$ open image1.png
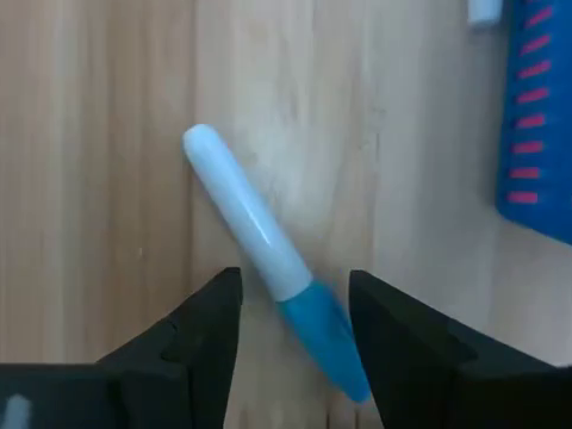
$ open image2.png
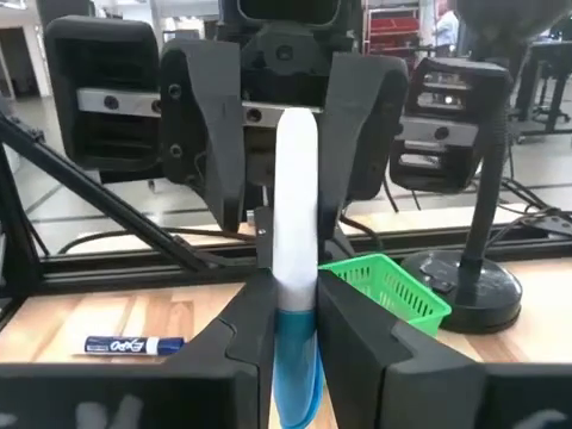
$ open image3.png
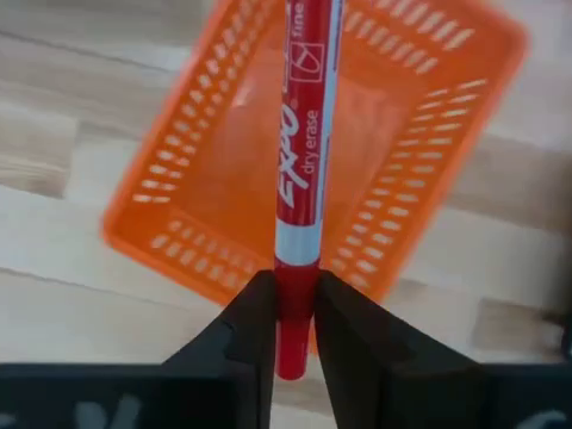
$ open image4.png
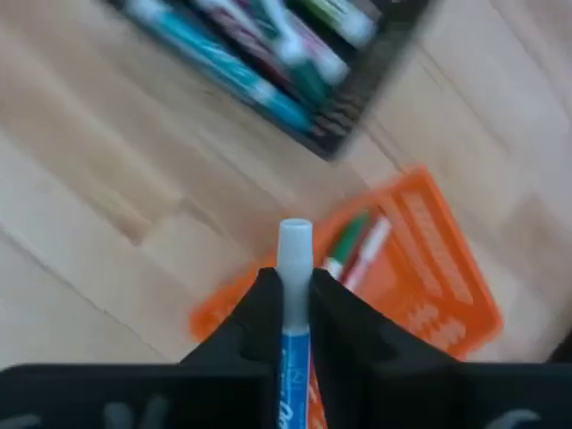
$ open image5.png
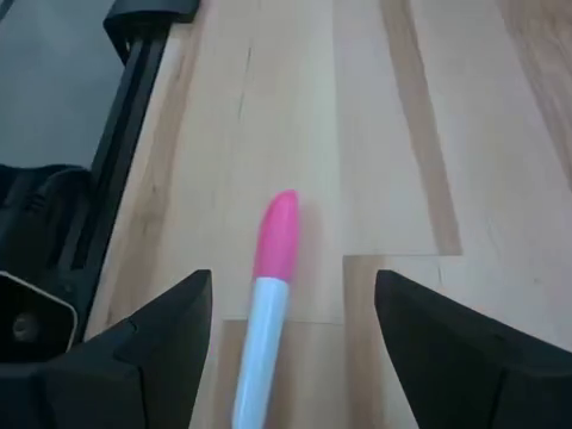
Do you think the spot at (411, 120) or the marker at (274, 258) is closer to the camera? In the comparison between the spot at (411, 120) and the marker at (274, 258), the closer to the camera is the marker at (274, 258).
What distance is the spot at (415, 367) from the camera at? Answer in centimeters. The spot at (415, 367) appears at a camera distance of 8.6cm.
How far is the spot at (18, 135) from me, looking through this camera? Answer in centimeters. Looking through the camera, the spot at (18, 135) is about 123.4cm away.
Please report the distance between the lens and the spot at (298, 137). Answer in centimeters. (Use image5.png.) The spot at (298, 137) has a depth from the camera of 17.4cm.
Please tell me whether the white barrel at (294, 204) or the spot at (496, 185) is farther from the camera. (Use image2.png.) Between the white barrel at (294, 204) and the spot at (496, 185), the greater distance from the camera belongs to the spot at (496, 185).
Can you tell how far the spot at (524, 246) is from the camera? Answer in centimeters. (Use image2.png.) The depth of the spot at (524, 246) is 52.6cm.
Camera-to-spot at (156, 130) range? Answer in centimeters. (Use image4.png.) Seen from the camera, the spot at (156, 130) lies at a depth of 23.6cm.
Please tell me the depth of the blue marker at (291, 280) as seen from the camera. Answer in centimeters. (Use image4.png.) Relative to the camera, the blue marker at (291, 280) sits at a depth of 9.9cm.
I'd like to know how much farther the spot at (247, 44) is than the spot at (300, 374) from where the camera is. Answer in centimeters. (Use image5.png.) The spot at (247, 44) is farther from the camera than the spot at (300, 374) by 8.3cm.
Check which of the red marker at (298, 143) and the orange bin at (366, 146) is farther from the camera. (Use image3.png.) Comparing how far the red marker at (298, 143) and the orange bin at (366, 146) are from the camera, the farther is the orange bin.
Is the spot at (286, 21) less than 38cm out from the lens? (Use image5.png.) yes
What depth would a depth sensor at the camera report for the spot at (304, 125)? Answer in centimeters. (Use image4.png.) Along the camera's viewing axis, the spot at (304, 125) is 23.5cm out.
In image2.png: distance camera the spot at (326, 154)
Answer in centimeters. The picture puts the spot at (326, 154) at a depth of 11.8cm.
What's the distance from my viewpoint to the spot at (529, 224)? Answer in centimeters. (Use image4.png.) The camera sees the spot at (529, 224) at a depth of 30.4cm.
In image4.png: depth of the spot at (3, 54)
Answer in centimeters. The z-distance from the camera to the spot at (3, 54) is 21.2cm.
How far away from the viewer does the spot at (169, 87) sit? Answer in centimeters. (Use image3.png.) Relative to the camera, the spot at (169, 87) sits at a depth of 20.0cm.
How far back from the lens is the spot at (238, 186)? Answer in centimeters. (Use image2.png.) The range from the camera to the spot at (238, 186) is 10.6cm.
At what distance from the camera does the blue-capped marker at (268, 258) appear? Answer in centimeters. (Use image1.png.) The depth of the blue-capped marker at (268, 258) is 10.2cm.
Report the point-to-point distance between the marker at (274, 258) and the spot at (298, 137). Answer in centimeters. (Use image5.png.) The marker at (274, 258) and the spot at (298, 137) are 6.4cm apart.
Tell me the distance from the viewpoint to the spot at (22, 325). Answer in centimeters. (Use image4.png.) The spot at (22, 325) appears at a camera distance of 22.4cm.
